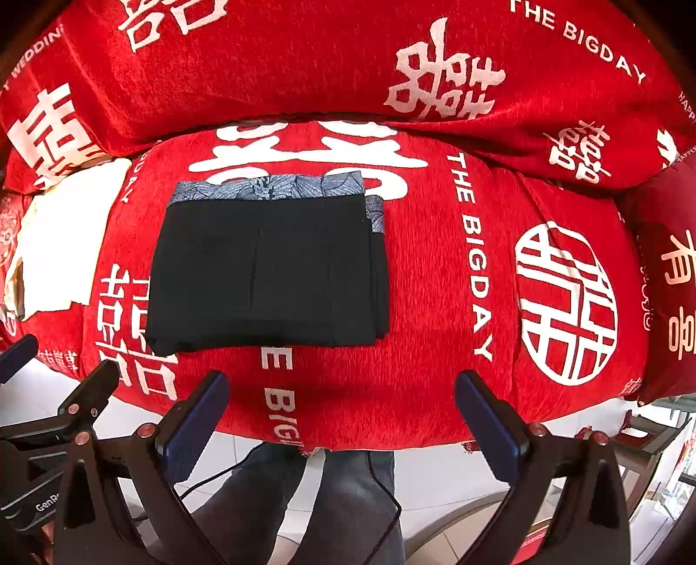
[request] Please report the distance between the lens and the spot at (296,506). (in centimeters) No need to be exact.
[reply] roughly 76 centimeters
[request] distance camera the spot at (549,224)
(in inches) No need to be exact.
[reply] roughly 15 inches
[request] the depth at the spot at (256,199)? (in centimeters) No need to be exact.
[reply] roughly 29 centimeters
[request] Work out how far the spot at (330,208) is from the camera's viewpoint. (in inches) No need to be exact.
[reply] roughly 11 inches
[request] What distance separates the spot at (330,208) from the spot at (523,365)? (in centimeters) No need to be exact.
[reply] roughly 38 centimeters
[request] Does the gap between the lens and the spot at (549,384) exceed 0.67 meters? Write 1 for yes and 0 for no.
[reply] 0
